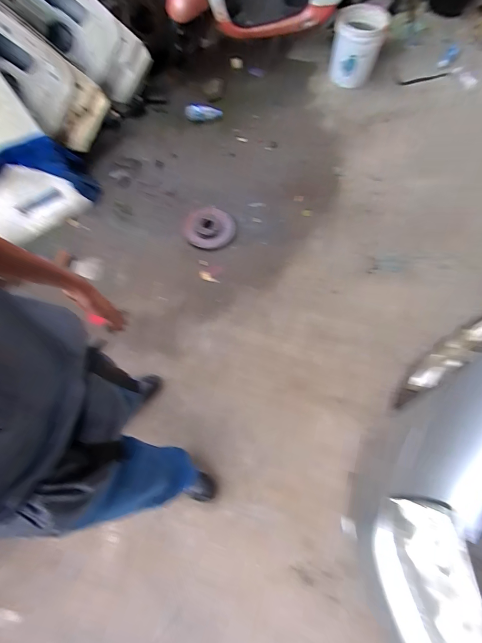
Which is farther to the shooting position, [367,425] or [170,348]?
[170,348]

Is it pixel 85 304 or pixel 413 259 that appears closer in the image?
pixel 85 304

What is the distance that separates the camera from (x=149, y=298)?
1.610 m

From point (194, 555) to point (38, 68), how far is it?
7.453 feet

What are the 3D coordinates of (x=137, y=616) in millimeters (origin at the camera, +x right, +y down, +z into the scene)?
(-363, 1030, 1148)

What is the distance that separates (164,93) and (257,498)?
237.5cm

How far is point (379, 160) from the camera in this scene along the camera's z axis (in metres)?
1.975

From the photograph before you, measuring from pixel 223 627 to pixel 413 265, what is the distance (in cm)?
171.4

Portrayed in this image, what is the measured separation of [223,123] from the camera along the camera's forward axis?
2.009m

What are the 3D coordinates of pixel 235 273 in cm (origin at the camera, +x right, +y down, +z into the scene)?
(-2.8, -24.0, 164.1)

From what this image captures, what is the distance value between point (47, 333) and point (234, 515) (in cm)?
117.5

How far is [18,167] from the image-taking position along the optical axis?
1.601 meters

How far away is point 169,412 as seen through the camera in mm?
1349

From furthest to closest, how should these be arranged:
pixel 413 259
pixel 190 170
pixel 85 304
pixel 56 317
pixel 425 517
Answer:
pixel 190 170, pixel 413 259, pixel 425 517, pixel 85 304, pixel 56 317

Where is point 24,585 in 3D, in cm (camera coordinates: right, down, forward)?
(-80.7, 98.6, 122.5)

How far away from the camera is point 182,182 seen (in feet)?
6.149

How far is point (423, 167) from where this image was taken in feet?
6.509

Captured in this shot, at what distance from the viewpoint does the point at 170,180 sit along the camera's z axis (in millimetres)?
1881

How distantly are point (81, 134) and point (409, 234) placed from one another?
1864mm

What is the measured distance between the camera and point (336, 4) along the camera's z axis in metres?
1.859

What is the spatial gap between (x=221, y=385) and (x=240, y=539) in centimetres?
59.2

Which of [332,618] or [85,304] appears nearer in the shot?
[85,304]

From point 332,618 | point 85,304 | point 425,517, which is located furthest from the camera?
point 332,618
